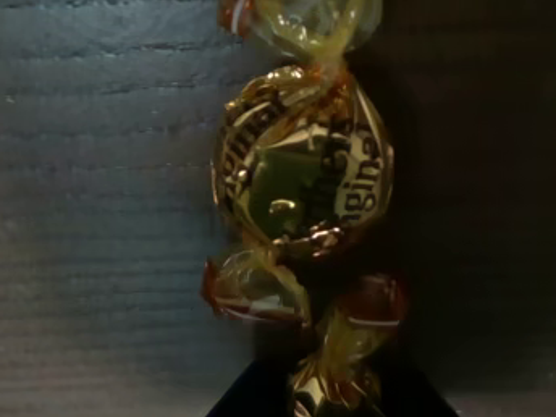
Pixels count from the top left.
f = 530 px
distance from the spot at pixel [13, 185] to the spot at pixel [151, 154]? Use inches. 0.8in
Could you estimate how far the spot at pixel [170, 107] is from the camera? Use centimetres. 7.4cm
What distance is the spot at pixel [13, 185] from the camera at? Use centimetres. 8.2cm
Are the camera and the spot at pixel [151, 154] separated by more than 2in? Yes
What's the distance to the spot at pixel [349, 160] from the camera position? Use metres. 0.063m
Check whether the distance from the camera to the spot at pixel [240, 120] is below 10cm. Yes
